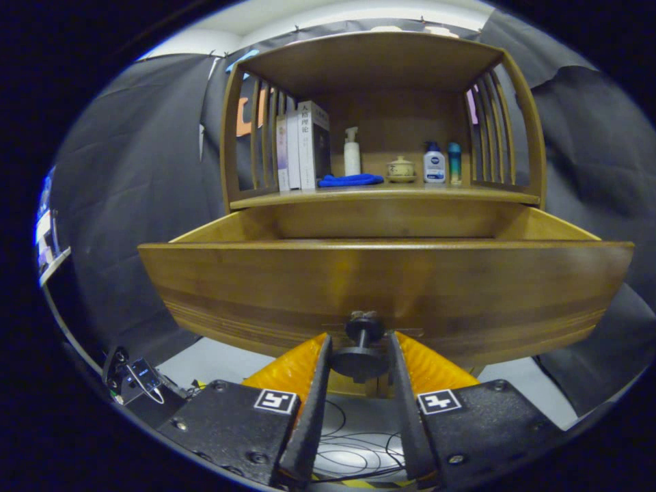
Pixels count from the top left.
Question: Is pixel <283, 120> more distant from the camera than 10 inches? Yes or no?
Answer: yes

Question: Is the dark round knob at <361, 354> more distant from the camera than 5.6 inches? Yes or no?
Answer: no

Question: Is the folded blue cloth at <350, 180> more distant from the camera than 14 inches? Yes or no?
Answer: yes

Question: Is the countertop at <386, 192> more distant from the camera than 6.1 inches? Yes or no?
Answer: yes

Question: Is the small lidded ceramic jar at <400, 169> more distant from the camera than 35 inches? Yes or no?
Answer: no

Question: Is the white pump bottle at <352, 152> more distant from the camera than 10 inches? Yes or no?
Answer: yes

